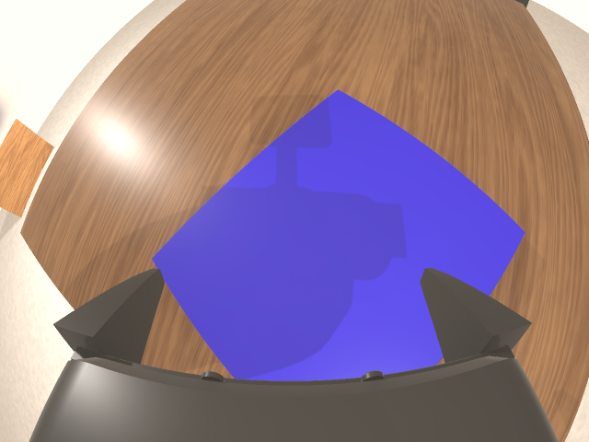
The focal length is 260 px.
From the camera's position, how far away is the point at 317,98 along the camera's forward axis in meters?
0.257

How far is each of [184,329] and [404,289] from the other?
0.180 metres

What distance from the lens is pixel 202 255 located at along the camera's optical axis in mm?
196

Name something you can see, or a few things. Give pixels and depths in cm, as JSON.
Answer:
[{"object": "box", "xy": [333, 250], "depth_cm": 17.9}]

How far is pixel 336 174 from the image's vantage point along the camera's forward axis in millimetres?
198

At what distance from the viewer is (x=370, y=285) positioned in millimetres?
166

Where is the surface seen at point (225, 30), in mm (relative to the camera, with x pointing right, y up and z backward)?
(-119, 329, -357)

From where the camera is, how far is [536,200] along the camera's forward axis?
0.176 meters

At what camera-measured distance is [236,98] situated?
11.04 inches

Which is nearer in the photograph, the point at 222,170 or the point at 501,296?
the point at 501,296

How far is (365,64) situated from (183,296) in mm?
310

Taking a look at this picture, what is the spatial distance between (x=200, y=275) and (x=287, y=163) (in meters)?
0.114

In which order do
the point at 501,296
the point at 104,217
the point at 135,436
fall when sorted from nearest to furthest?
the point at 135,436 < the point at 501,296 < the point at 104,217

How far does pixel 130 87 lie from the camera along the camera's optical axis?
0.359 meters

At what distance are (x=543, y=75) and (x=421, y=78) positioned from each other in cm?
24.1

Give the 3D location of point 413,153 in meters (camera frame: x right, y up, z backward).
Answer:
(0.097, 0.055, -0.192)

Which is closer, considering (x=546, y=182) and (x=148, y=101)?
(x=546, y=182)

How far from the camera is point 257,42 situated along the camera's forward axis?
0.321 metres
